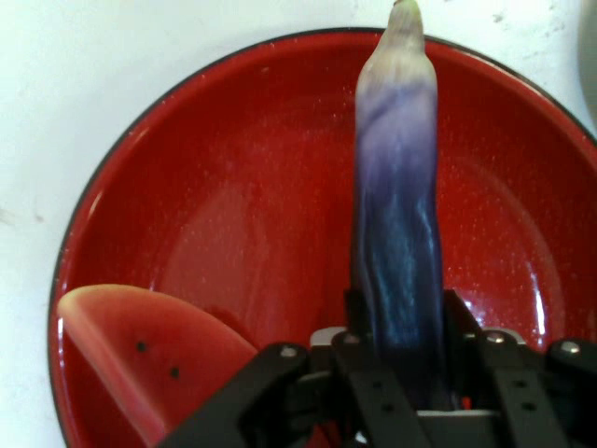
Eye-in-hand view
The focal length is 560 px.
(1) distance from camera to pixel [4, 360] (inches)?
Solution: Maybe 11.0 inches.
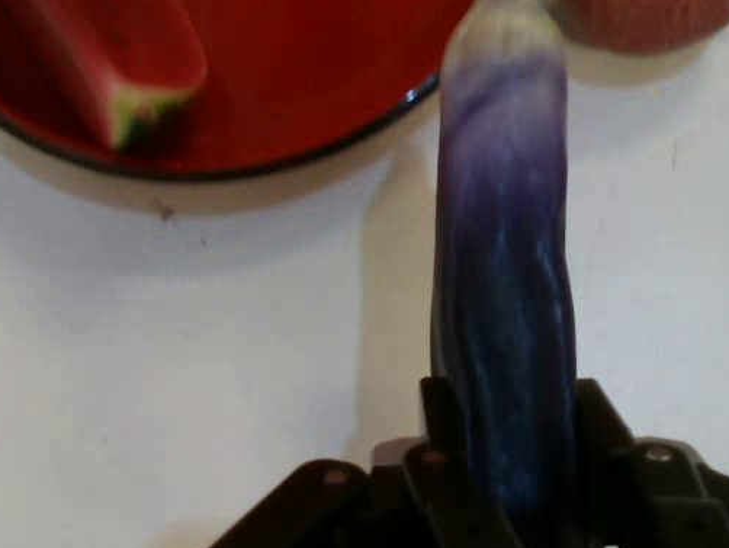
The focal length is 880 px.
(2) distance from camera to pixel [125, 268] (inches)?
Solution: Maybe 13.0 inches.
